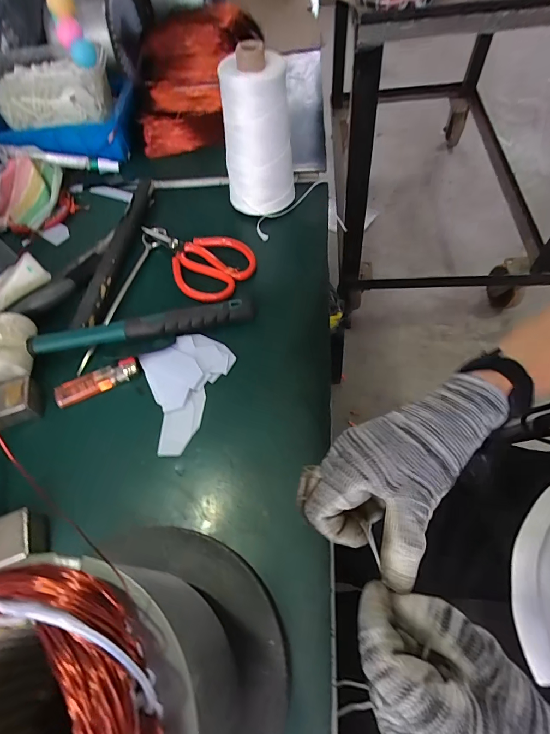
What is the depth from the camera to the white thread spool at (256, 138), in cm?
45.6
